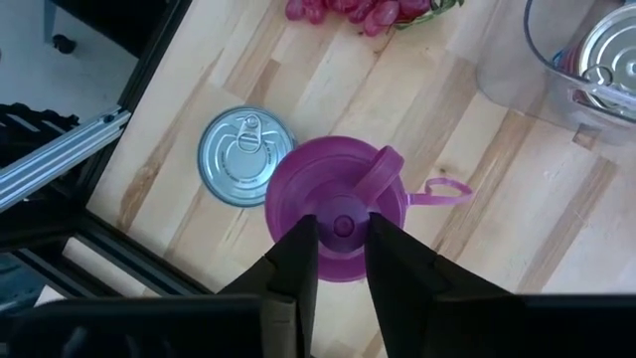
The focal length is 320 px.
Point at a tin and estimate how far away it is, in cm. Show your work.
Position in the image: (248, 140)
Edge pixels: (217, 196), (265, 110)
Span in the image = sqrt((265 - 217)^2 + (196 - 110)^2) = 98 px
Physical span ≈ 8.3 cm
Distance from the camera = focal length * physical span / span in the image = 320 * 8.3 / 98 = 27.1 cm
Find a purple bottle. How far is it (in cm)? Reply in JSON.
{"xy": [334, 182], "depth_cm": 11.6}
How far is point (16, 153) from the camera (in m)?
0.336
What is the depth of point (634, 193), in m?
0.263
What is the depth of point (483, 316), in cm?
4.4
